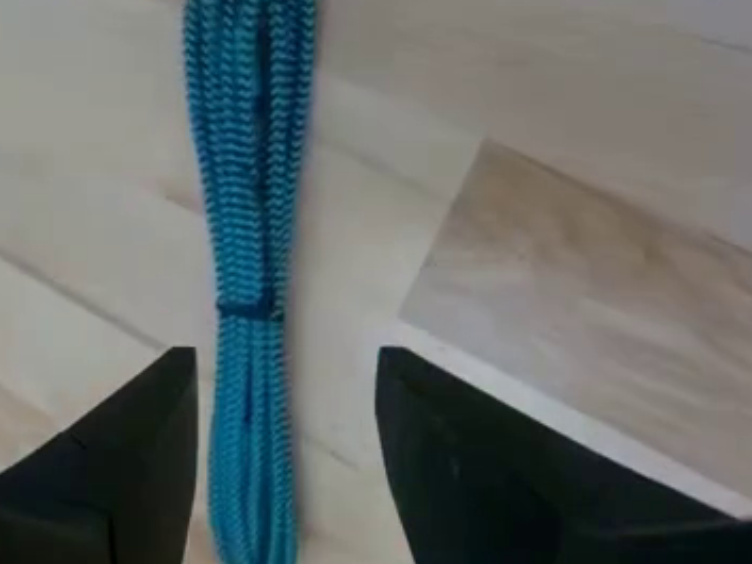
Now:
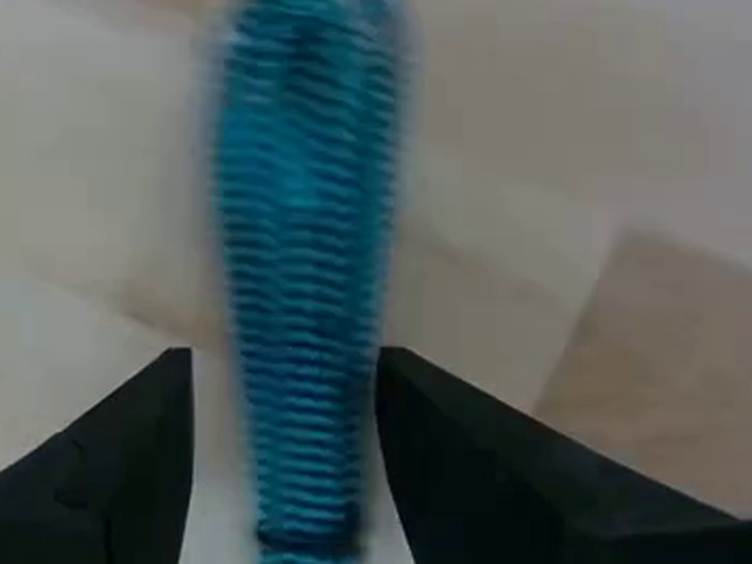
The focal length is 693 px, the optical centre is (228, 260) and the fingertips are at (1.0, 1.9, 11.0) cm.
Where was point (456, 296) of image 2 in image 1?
[370, 187]
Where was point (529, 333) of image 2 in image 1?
[419, 212]
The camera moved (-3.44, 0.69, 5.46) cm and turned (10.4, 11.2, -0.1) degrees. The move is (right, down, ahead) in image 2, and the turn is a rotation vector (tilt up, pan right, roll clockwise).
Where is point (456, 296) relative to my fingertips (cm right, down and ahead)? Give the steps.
Match in image 1: (370, 187)
Lens distortion: small
Without the rotation = (370, 187) rotated by (-10.4, -11.2, 0.1) degrees = (232, 314)
Shift in x = 232 − 456 = -224 px
Pixels from centre = 232 − 228 = 4 px
Depth = (focal length × move right − pixels from centre × move ahead) / shift = (693 × (-3.44) − 4 × 5.46) / (-224) = (-2383.92 − 21.84) / (-224) = -2405.76 / (-224) = 10.7 cm
Right of the camera = (x − centre x) × depth / focal length = (456 − 228) × 10.7 / 693 = 3.5 cm
Down from the camera = (y − centre y) × depth / focal length = (296 − 260) × 10.7 / 693 = 0.6 cm
Offset = (right, down, depth) − fingertips = (3.5, 0.6, 10.7) − (1.0, 1.9, 11.0) = (2.5, -1.3, -0.3) cm
Between the fingers? maybe
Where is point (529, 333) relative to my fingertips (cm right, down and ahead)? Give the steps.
Match in image 1: (419, 212)
Lens distortion: small
Without the rotation = (419, 212) rotated by (-10.4, -11.2, 0.1) degrees = (279, 338)
Shift in x = 279 − 529 = -250 px
Pixels from centre = 279 − 228 = 51 px
Depth = (focal length × move right − pixels from centre × move ahead) / shift = (693 × (-3.44) − 51 × 5.46) / (-250) = (-2383.92 − 278.46) / (-250) = -2662.38 / (-250) = 10.6 cm
Right of the camera = (x − centre x) × depth / focal length = (529 − 228) × 10.6 / 693 = 4.6 cm
Down from the camera = (y − centre y) × depth / focal length = (333 − 260) × 10.6 / 693 = 1.1 cm
Offset = (right, down, depth) − fingertips = (4.6, 1.1, 10.6) − (1.0, 1.9, 11.0) = (3.6, -0.8, -0.4) cm
Between the fingers? maybe
